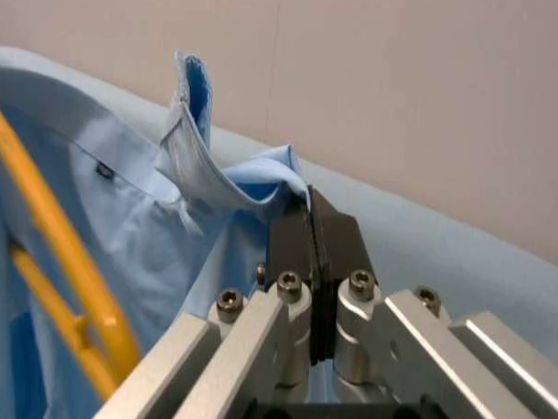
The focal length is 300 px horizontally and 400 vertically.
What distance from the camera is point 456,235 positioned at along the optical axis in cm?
50.3

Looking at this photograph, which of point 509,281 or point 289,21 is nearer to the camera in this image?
point 509,281

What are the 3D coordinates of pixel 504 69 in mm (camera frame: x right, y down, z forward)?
(353, -165, 466)

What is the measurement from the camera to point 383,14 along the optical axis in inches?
20.99

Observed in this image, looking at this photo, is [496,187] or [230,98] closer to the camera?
[496,187]

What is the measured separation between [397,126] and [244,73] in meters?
0.348

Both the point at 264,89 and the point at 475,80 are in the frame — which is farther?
the point at 264,89

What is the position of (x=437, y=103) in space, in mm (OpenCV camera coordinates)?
(278, -139, 523)

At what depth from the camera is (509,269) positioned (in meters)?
0.455

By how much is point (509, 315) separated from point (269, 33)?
22.49 inches

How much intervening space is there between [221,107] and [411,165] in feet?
1.466

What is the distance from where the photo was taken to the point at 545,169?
1.511ft

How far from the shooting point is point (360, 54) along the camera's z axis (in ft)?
1.861

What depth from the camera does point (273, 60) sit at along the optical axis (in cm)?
65.3

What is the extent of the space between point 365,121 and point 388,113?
0.144 ft

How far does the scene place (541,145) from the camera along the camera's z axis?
18.05 inches

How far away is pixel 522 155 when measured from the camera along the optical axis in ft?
1.552

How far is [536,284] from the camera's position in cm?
43.5

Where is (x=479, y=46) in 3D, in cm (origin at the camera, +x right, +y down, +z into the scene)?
(32.1, -19.6, 47.6)

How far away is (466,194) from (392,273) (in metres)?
0.175

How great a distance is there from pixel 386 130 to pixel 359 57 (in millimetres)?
117
